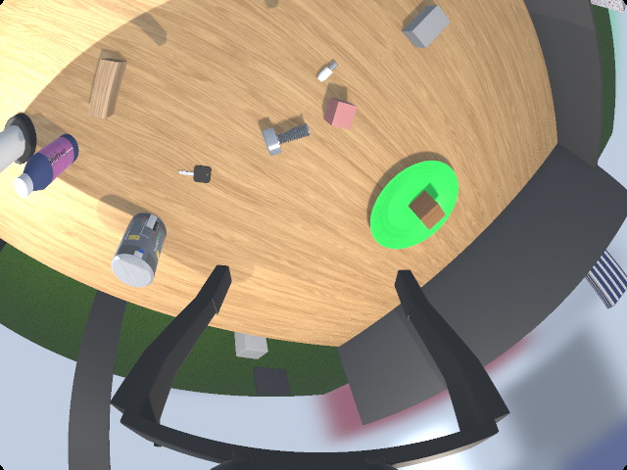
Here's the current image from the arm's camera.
Identify whichever of the key at pixel (199, 173) and the plug at pixel (326, 71) lies farther from the camera.
the key
Distance of the bottle at pixel (56, 164) from the lens (cm)?
about 18.6 cm
Could you check which is nearer to the camera, the point at (323, 136) or the block at pixel (340, 113)?
the block at pixel (340, 113)
Which of the point at (427, 355) and the can at pixel (139, 250) is at the front, depth-wise?
the can at pixel (139, 250)
